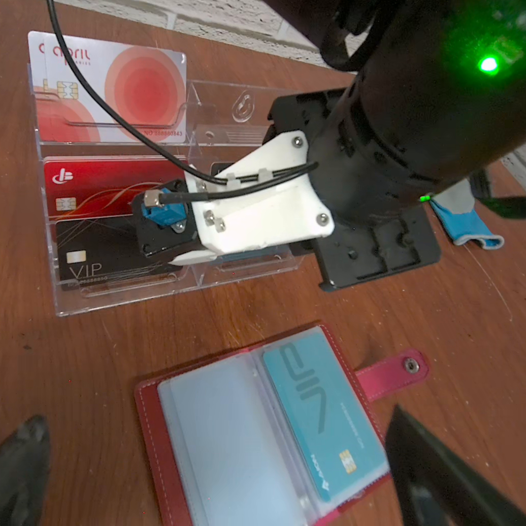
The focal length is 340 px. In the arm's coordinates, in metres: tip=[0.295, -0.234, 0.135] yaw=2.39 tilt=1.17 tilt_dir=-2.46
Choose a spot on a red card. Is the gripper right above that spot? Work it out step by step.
Red card: at (100, 186)
Going straight down, the gripper lands at: (146, 482)
Gap right in the image ≈ -0.055 m
Gap up in the image ≈ 0.133 m
Image right, in the arm's axes = (cos(yaw), sin(yaw)) = (cos(2.39), sin(2.39)) = (-0.731, 0.683)
Image up, in the arm's axes = (-sin(yaw), cos(yaw)) = (-0.683, -0.731)
Move = gap right × image right + gap up × image up = -0.055 × (-0.731, 0.683) + 0.133 × (-0.683, -0.731) = (-0.051, -0.135) m
Target = tip + move = (0.295, -0.234) + (-0.051, -0.135) = (0.244, -0.369) m
Length of the move = √((-0.051)² + (-0.135)²) = 0.144 m
Lined up (within 0.02 m)? 0.144 ≥ 0.02, so no
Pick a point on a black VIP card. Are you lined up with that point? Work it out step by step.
Black VIP card: at (95, 260)
Going straight down, the gripper lands at: (146, 482)
Gap right in the image ≈ -0.051 m
Gap up in the image ≈ 0.110 m
Image right, in the arm's axes = (cos(yaw), sin(yaw)) = (cos(2.39), sin(2.39)) = (-0.731, 0.683)
Image up, in the arm's axes = (-sin(yaw), cos(yaw)) = (-0.683, -0.731)
Move = gap right × image right + gap up × image up = -0.051 × (-0.731, 0.683) + 0.110 × (-0.683, -0.731) = (-0.038, -0.115) m
Target = tip + move = (0.295, -0.234) + (-0.038, -0.115) = (0.257, -0.349) m
Length of the move = √((-0.038)² + (-0.115)²) = 0.121 m
Lined up (within 0.02 m)? 0.121 ≥ 0.02, so no
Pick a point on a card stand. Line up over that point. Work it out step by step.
Card stand: at (109, 297)
Going straight down, the gripper lands at: (146, 482)
Gap right in the image ≈ -0.038 m
Gap up in the image ≈ 0.099 m
Image right, in the arm's axes = (cos(yaw), sin(yaw)) = (cos(2.39), sin(2.39)) = (-0.731, 0.683)
Image up, in the arm's axes = (-sin(yaw), cos(yaw)) = (-0.683, -0.731)
Move = gap right × image right + gap up × image up = -0.038 × (-0.731, 0.683) + 0.099 × (-0.683, -0.731) = (-0.040, -0.098) m
Target = tip + move = (0.295, -0.234) + (-0.040, -0.098) = (0.255, -0.332) m
Length of the move = √((-0.040)² + (-0.098)²) = 0.106 m
Already lined up (within 0.02 m)? 0.106 ≥ 0.02, so no
